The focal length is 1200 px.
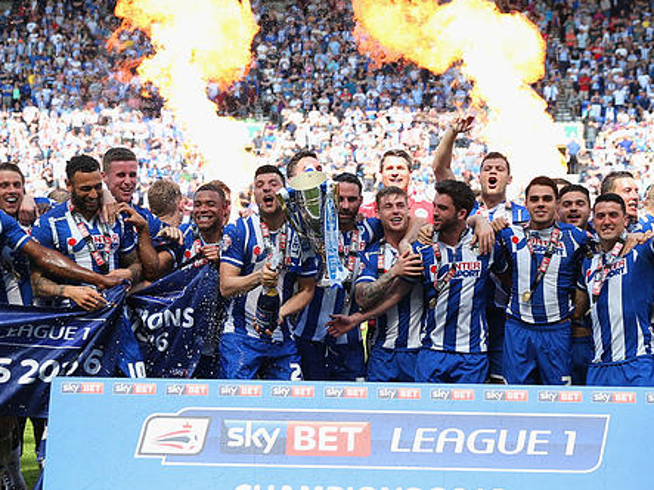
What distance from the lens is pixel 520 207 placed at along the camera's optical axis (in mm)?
7612

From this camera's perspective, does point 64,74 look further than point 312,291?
Yes

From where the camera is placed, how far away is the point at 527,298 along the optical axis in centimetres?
682

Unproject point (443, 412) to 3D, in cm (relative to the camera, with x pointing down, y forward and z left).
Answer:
(82, 588, -57)

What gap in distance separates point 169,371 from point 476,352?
1.87 m

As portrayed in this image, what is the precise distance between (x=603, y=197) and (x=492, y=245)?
0.72 meters

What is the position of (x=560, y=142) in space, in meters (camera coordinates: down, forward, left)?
(-2.64, 31.01, -6.01)

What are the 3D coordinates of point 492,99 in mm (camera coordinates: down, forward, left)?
(-3644, 30221, -4148)

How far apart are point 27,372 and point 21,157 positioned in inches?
968

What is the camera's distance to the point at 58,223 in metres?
6.96

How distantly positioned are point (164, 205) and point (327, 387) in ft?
7.51

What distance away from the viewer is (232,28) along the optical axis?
35.0 meters

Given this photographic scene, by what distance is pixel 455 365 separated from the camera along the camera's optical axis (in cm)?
685

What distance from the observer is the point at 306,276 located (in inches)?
272

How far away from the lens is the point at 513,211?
24.8 feet

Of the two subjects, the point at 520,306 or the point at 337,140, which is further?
the point at 337,140

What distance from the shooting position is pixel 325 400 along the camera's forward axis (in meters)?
5.92

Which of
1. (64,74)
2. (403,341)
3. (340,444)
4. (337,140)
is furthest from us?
(64,74)

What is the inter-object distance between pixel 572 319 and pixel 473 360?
0.61 metres

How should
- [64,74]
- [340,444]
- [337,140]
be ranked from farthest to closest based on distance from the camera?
[64,74] → [337,140] → [340,444]

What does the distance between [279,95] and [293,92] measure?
1.26 ft

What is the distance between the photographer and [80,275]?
675cm

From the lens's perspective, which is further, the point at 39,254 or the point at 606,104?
the point at 606,104
